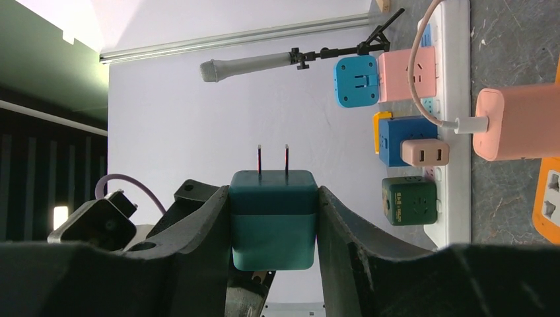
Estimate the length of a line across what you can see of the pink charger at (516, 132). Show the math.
True span ~ 4.1 cm
Edge pixels: (516, 86), (516, 158)
Span in pixels = 158 - 86 = 72 px
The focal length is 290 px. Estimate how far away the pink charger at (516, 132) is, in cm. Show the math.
Distance from the camera = focal length * true span / span in pixels = 290 * 4.1 / 72 = 16.5 cm
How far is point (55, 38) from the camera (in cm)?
226.4
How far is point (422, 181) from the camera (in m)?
0.38
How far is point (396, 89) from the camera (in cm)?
34.5
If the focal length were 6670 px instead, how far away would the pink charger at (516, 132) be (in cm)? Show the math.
Distance from the camera = focal length * true span / span in pixels = 6670 * 4.1 / 72 = 379.8 cm
